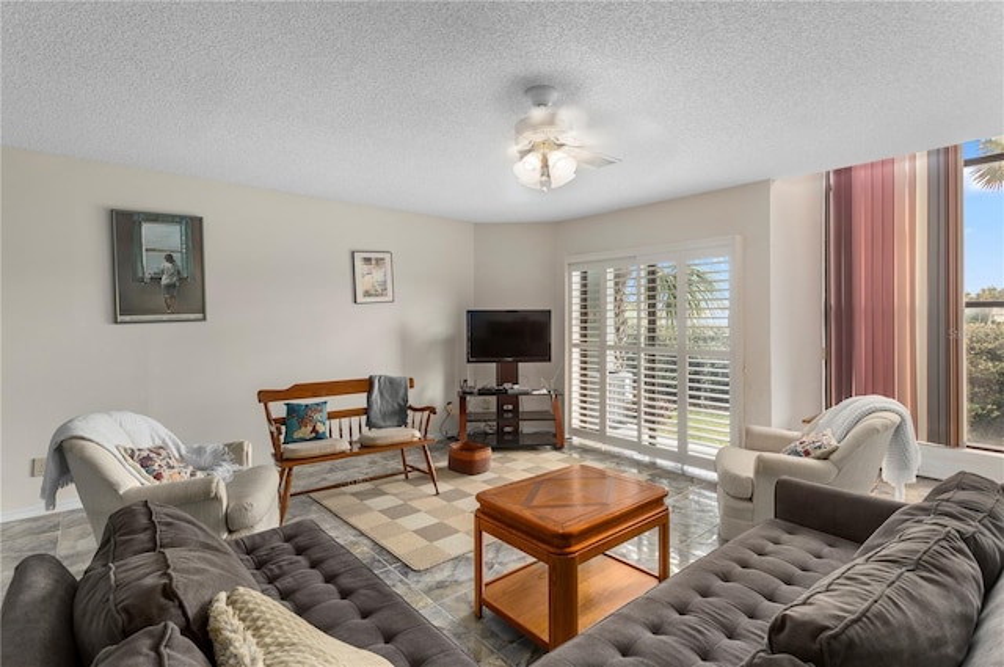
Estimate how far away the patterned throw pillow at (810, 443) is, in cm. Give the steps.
Edges: (782, 451), (838, 444)
True size ≈ 31.2 cm
Size in the image = √((838 − 782)² + (451 − 444)²) = 56 px
Focal length ≈ 490 px
Distance = focal length × true size ÷ size in the image = 490 × 31.2 ÷ 56 = 273.0 cm
